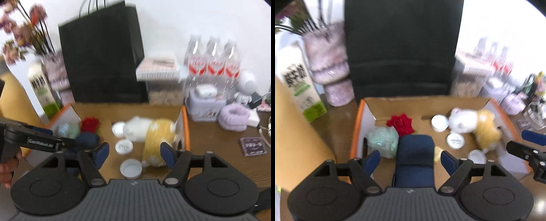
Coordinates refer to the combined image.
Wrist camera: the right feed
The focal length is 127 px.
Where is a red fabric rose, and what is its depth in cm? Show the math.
Pixel: (401, 124)
Endpoints: (397, 115), (402, 136)
Apparent size = √((402 − 397)² + (136 − 115)²) = 22 px
Real size ≈ 4.6 cm
Distance = focal length × real size ÷ apparent size = 127 × 4.6 ÷ 22 = 26.6 cm
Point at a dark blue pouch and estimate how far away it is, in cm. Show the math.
Pixel: (415, 153)
Endpoints: (395, 160), (433, 161)
Apparent size = √((433 − 395)² + (161 − 160)²) = 38 px
Real size ≈ 6.7 cm
Distance = focal length × real size ÷ apparent size = 127 × 6.7 ÷ 38 = 22.4 cm
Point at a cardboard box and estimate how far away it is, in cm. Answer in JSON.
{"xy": [403, 101], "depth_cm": 27.0}
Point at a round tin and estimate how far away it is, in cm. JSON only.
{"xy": [455, 140], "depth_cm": 26.6}
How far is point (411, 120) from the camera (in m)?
0.277
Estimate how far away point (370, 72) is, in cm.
27.2
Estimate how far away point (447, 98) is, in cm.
27.6
